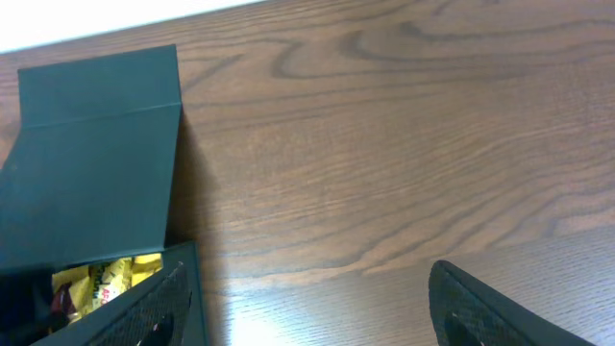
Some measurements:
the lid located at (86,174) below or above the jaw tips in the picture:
Above
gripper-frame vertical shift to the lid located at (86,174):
Down 7 cm
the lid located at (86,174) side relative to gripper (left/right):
Left
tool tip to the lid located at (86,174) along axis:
23 cm
